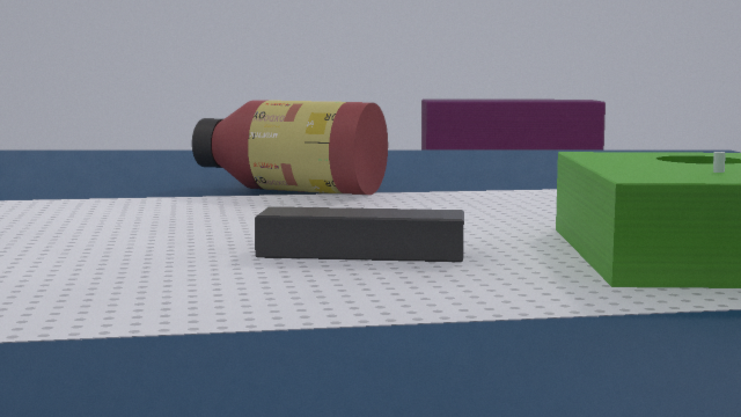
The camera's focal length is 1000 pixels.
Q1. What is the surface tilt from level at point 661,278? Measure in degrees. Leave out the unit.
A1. 90

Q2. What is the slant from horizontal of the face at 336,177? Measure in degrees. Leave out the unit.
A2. 55

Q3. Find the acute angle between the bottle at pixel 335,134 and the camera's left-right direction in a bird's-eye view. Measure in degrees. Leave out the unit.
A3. 22

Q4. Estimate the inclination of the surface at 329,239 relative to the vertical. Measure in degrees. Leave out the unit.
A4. 0

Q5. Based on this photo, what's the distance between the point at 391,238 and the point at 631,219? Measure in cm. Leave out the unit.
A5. 9

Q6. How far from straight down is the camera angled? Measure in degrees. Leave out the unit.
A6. 82

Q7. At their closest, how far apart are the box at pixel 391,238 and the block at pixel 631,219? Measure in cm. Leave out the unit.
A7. 5

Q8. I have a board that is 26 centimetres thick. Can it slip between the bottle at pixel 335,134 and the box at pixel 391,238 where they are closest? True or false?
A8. false

